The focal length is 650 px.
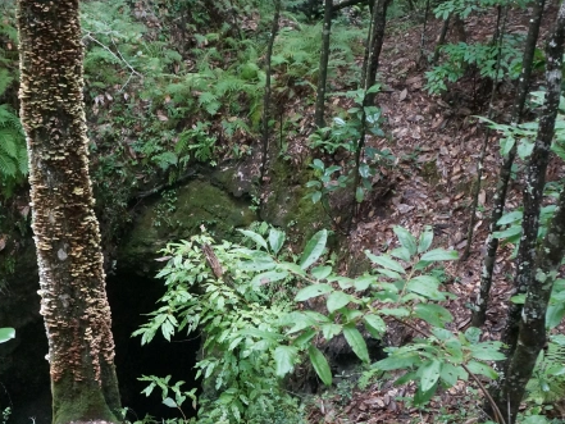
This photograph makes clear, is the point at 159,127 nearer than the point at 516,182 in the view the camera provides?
No

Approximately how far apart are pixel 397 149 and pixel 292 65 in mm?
1928

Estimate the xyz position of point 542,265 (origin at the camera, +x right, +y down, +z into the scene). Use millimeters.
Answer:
(991, 201, 2743)

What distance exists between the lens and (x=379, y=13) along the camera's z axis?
6.34 metres

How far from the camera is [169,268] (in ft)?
14.2

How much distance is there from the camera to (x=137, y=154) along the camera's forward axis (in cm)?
884

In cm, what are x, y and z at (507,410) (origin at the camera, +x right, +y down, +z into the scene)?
(86, 77, 277)

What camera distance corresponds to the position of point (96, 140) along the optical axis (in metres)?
8.62

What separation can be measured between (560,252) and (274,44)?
719 centimetres

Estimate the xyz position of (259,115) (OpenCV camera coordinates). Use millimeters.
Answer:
(-332, -1314, 8791)

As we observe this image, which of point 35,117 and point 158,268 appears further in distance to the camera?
point 158,268

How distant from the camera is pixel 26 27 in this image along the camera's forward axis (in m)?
3.90

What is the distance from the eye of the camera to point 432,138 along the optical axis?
25.2 feet

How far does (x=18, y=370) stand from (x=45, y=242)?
4.96 m

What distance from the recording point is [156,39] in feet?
32.2

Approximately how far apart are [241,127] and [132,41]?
2078 millimetres

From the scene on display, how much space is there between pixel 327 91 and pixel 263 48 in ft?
5.80

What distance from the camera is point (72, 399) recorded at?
4639 mm

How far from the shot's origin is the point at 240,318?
3.91 meters

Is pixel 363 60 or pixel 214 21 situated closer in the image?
pixel 363 60

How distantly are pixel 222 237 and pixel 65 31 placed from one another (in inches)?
192

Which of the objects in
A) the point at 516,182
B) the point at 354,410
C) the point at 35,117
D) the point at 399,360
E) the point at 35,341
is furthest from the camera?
the point at 35,341

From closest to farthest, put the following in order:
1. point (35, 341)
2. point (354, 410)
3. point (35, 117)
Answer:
point (35, 117)
point (354, 410)
point (35, 341)
